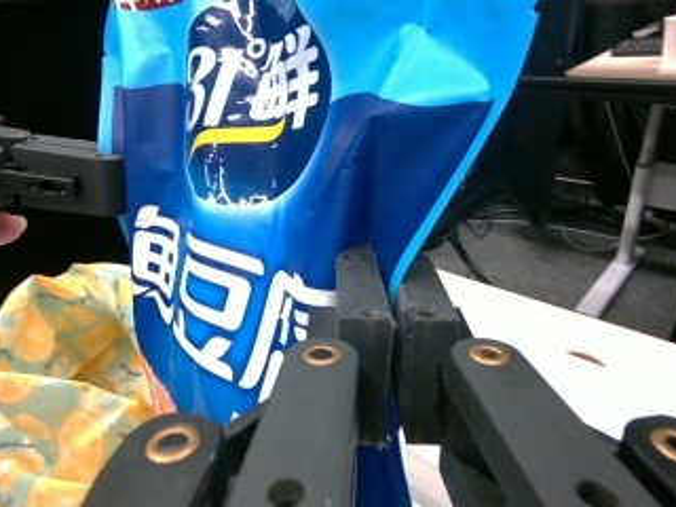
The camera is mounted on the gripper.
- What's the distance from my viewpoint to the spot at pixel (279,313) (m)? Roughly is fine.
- Depth: 0.13 metres.
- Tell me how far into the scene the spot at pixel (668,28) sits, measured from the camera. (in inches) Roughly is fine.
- Estimated at 40 inches.
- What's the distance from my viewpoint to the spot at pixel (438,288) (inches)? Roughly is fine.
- Around 3 inches.
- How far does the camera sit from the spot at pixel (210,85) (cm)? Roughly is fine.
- The spot at pixel (210,85) sits about 14 centimetres away.
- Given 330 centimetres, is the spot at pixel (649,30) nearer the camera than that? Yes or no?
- yes
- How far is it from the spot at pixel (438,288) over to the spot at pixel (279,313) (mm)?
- 54 millimetres
